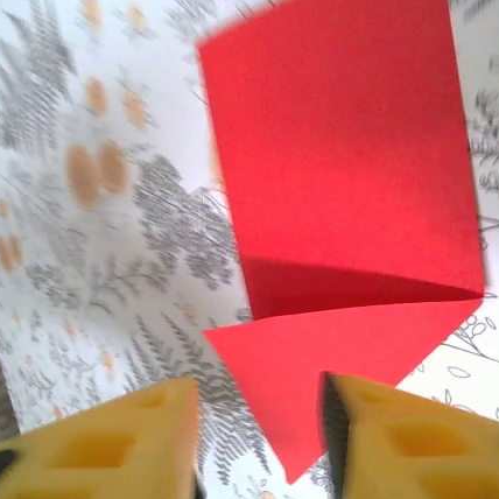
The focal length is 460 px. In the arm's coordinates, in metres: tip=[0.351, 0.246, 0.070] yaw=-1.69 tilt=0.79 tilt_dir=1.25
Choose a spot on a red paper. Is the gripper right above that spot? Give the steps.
Red paper: pixel (336, 97)
Going straight down, the gripper lands at: (414, 291)
Gap right in the picture: about -0.031 m
Gap up in the picture: about 0.058 m
Picture right, in the arm's axes = (cos(yaw), sin(yaw)) = (cos(-1.69), sin(-1.69)) = (-0.119, -0.993)
Picture up, in the arm's axes = (-sin(yaw), cos(yaw)) = (0.993, -0.119)
Move = gap right * picture right + gap up * picture up = -0.031 * (-0.119, -0.993) + 0.058 * (0.993, -0.119) = (0.061, 0.024) m
Target = tip + move = (0.351, 0.246) + (0.061, 0.024) = (0.412, 0.270) m
Length of the move = sqrt(0.061^2 + 0.024^2) = 0.066 m
Lined up (within 0.02 m)? 0.066 >= 0.02, so no
